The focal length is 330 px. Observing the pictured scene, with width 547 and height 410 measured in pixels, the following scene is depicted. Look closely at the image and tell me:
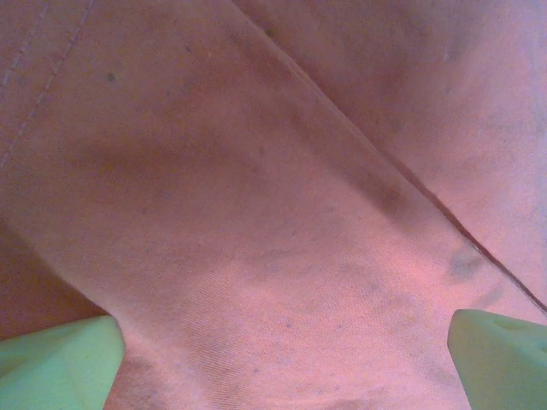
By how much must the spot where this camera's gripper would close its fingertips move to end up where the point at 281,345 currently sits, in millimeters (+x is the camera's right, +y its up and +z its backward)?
(0, -17, -27)

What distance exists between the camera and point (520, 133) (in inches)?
5.83

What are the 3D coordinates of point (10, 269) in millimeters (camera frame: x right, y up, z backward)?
(-64, -16, -80)

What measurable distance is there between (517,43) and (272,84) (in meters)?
0.11

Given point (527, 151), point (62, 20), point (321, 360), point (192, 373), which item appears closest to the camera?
point (62, 20)

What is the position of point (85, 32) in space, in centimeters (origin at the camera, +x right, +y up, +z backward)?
(-4.3, 3.9, -7.4)

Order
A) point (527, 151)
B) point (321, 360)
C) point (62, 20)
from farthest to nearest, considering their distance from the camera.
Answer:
1. point (527, 151)
2. point (321, 360)
3. point (62, 20)

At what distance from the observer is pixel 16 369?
0.07 meters

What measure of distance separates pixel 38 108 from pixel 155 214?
36mm

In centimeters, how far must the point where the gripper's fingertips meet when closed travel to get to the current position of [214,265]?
2.8

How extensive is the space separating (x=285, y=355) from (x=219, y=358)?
0.085 feet

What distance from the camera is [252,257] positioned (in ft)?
0.35

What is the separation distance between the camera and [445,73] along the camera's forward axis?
12.1 cm

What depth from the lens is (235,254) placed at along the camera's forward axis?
10.4 centimetres

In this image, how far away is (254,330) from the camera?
0.11m

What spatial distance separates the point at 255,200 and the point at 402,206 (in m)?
0.06

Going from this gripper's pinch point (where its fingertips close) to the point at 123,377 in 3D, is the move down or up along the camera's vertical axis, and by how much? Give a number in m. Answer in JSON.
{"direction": "down", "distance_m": 0.017}

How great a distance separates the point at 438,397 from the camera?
174mm

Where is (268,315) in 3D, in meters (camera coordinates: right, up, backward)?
(-0.003, -0.038, -0.115)

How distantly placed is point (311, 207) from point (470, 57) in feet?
0.28

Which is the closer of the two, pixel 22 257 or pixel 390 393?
pixel 22 257

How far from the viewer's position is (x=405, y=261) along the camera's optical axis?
137 mm

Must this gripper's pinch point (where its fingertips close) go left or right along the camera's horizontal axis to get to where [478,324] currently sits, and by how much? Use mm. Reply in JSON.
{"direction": "right", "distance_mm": 48}

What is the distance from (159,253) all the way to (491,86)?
0.459 feet

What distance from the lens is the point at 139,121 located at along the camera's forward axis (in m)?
0.08

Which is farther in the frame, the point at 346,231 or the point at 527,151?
the point at 527,151

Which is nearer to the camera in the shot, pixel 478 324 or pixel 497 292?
pixel 478 324
